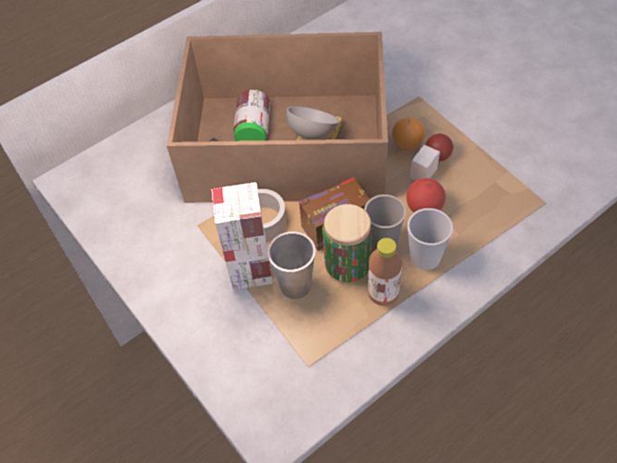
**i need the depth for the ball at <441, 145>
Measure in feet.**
4.7

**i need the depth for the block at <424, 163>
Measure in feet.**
4.6

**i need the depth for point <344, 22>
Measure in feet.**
5.7

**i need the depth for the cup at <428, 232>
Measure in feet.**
4.3

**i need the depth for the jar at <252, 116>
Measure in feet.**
4.8

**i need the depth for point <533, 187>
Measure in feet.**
4.7

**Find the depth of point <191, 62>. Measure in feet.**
4.8

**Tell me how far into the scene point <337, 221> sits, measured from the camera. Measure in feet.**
4.0

